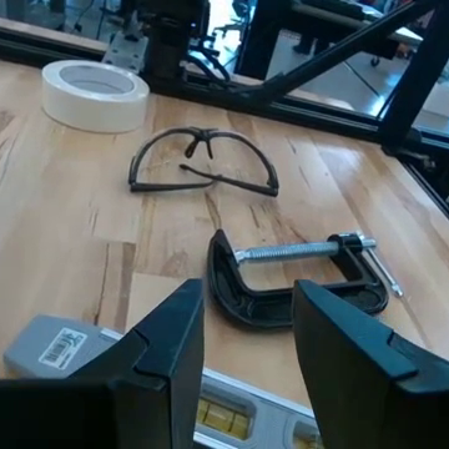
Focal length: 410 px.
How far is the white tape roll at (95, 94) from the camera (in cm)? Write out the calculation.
Real size ≈ 10.8 cm
Opposite edges: (42, 90), (146, 103)
Size in pixels = √((146 - 42)² + (103 - 90)²) = 105 px
Distance from the camera = focal length · real size / size in pixels = 410 · 10.8 / 105 = 42.2 cm
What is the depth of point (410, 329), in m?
0.313
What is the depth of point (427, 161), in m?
0.653
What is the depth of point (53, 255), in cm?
27.9
